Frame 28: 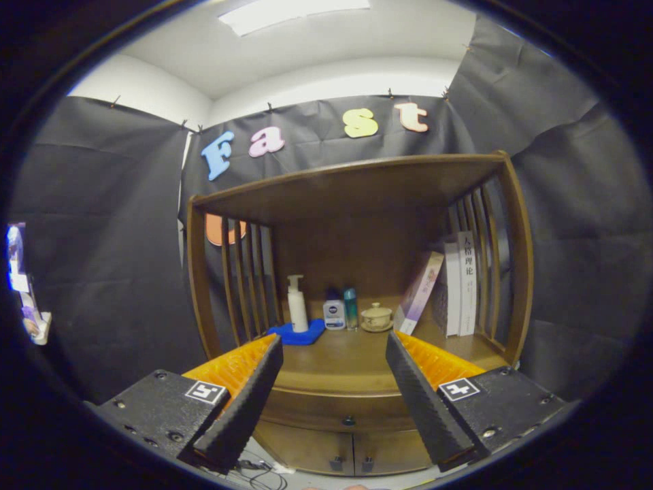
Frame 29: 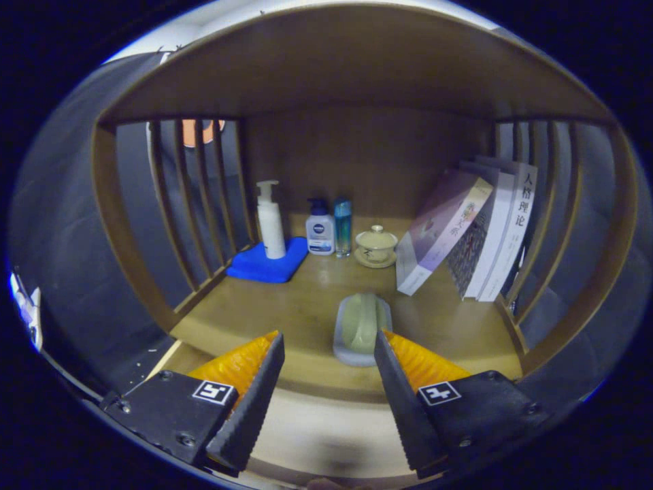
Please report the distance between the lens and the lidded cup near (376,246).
It's about 0.395 m away.

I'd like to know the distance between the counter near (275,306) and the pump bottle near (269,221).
roughly 0.189 m

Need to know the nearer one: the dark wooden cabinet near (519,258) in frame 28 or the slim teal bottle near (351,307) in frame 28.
The dark wooden cabinet is nearer the lens.

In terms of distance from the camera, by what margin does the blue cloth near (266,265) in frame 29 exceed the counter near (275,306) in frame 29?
Estimated 0.082 m.

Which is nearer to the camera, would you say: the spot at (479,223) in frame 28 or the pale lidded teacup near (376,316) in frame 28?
The closer one is the spot at (479,223) in frame 28.

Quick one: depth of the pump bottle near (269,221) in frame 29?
0.420 m.

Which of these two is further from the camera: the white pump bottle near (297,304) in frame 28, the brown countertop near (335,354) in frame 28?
The white pump bottle sits farther back.

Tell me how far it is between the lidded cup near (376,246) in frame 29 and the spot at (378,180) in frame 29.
The distance is about 0.149 m.

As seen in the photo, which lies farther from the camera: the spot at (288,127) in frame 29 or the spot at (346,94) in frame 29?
The spot at (288,127) in frame 29.

